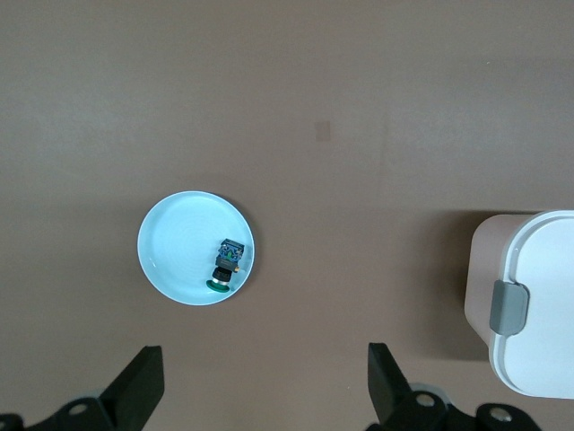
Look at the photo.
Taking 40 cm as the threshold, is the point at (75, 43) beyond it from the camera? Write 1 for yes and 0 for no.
1

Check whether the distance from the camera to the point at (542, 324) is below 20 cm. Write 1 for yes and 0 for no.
0

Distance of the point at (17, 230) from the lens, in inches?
Around 22.0 in.

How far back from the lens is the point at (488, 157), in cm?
Looks like 52.7 cm.

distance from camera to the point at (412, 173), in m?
It's roughly 0.534 m from the lens.

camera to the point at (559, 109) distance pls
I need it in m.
0.515 m, roughly.

